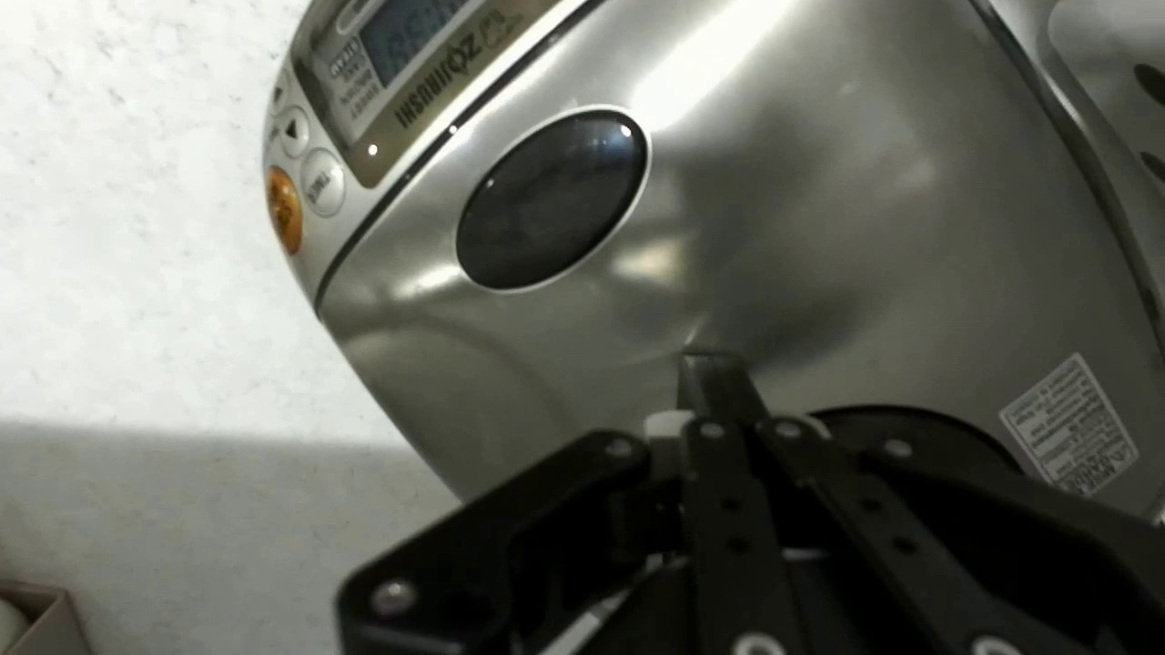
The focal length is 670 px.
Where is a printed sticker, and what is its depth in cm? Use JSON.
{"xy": [1069, 422], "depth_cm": 18.1}
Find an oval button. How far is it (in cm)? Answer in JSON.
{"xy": [551, 200], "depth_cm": 16.6}
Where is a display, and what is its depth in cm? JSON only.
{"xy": [410, 41], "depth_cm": 18.0}
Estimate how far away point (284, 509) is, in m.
0.502
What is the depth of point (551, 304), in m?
0.174
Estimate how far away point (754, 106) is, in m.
0.154
